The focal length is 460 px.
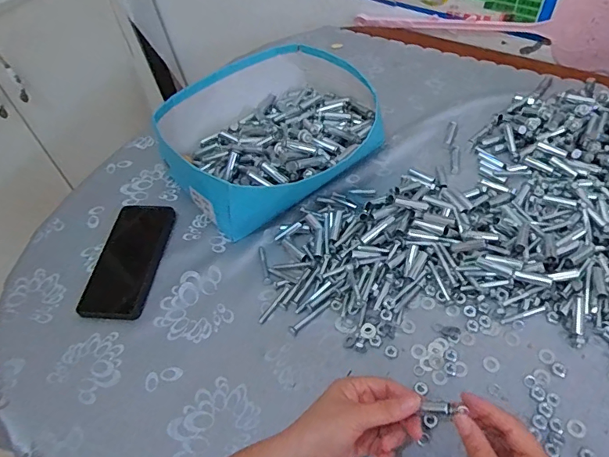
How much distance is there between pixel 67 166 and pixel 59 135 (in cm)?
8.6

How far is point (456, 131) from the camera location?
0.683 m

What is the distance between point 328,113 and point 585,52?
17.93 inches

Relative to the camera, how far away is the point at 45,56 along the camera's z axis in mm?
1121

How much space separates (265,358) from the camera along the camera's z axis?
1.622 ft

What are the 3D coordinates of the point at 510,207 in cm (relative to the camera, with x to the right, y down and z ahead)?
(26.2, -2.6, 56.8)

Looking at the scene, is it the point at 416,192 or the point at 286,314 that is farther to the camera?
the point at 416,192

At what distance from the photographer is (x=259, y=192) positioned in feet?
1.761

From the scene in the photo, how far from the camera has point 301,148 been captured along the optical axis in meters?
0.573

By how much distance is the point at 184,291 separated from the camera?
0.557 meters

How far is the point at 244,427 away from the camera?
450 millimetres

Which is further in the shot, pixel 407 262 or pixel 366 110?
pixel 366 110

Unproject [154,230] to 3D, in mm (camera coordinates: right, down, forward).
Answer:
(-200, 3, 615)

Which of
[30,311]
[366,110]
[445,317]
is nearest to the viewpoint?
[445,317]

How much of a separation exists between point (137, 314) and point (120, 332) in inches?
1.06

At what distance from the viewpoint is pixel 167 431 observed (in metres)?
0.455

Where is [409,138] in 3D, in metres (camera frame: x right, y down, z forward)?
(0.160, -0.137, 0.688)

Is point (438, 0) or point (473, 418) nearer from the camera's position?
point (473, 418)

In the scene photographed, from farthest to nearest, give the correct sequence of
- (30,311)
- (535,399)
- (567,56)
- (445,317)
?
(567,56) > (30,311) > (445,317) > (535,399)

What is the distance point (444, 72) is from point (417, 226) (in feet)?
1.251

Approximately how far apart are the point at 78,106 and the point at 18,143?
180 millimetres

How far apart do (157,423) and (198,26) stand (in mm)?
1123

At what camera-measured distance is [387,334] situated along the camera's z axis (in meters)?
0.494
